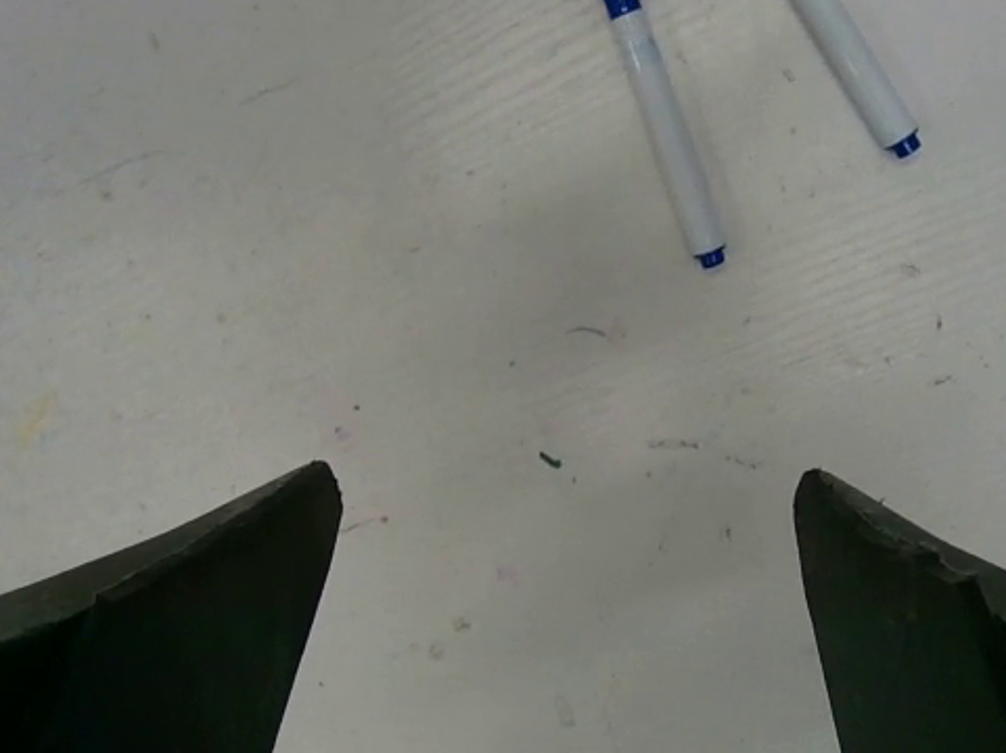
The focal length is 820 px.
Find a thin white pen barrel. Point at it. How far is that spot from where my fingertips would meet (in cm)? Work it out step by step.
Where the fingertips would meet: pixel (564, 490), depth ≈ 14.9 cm
Thin white pen barrel: pixel (684, 176), depth ≈ 23.2 cm
Ahead = object depth - fingertip depth = 23.2 - 14.9 = 8.3 cm
Right of the fingertips ≈ 3.1 cm
Down from the fingertips ≈ -8.0 cm
Distance = √(ahead² + right² + down²) = √(8.3² + 3.1² + (-8.0)²) = 11.9 cm
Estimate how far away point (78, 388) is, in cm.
26.8
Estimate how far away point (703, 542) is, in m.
0.28
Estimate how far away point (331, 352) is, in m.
0.26
